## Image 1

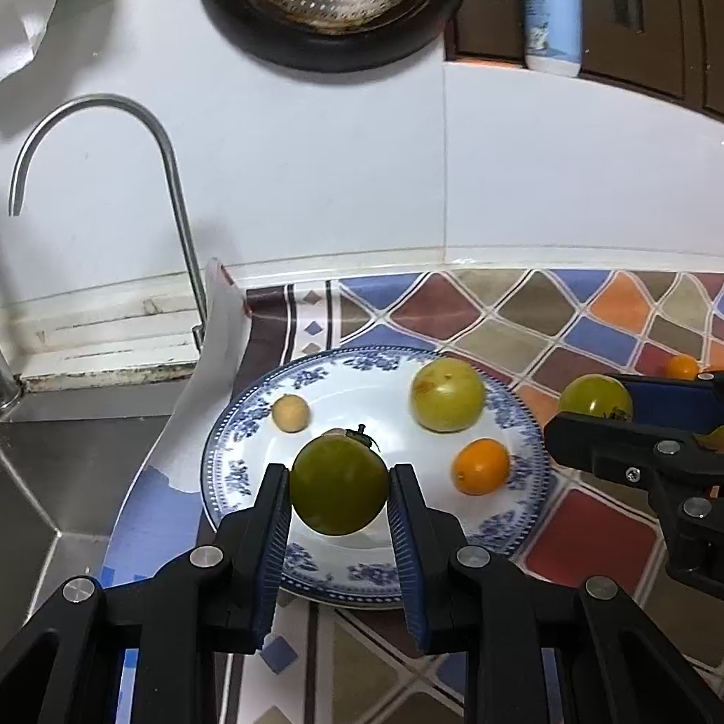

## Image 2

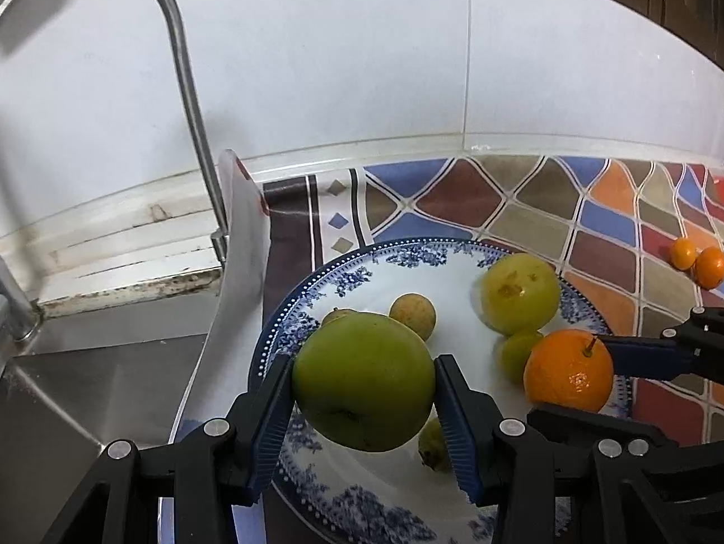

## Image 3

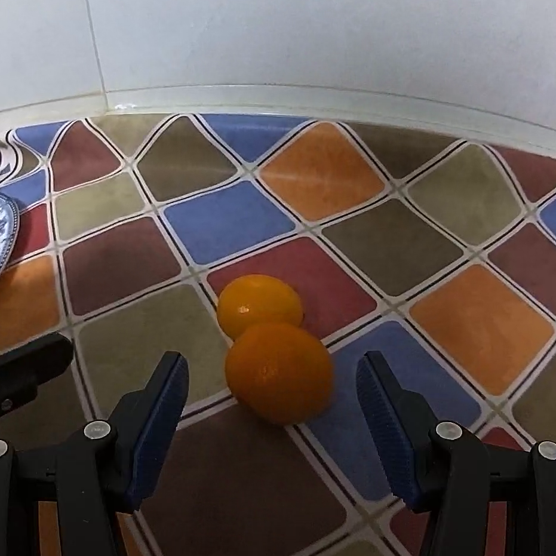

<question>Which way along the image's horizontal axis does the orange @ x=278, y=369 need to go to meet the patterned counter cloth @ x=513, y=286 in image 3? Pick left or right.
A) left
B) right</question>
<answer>B)</answer>
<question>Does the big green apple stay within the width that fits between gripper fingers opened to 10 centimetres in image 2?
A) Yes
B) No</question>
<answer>A)</answer>
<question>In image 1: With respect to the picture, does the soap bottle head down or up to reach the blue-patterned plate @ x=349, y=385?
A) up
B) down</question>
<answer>B)</answer>
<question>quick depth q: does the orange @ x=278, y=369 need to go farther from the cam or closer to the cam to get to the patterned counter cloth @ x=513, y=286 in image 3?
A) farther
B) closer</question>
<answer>A)</answer>
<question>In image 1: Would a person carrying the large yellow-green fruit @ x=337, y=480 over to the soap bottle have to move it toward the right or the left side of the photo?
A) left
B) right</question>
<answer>B)</answer>
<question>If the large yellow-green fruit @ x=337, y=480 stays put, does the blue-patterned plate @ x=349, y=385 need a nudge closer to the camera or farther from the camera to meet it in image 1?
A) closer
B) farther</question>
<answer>A)</answer>
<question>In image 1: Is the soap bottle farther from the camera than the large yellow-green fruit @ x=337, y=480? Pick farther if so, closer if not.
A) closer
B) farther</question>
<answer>B)</answer>
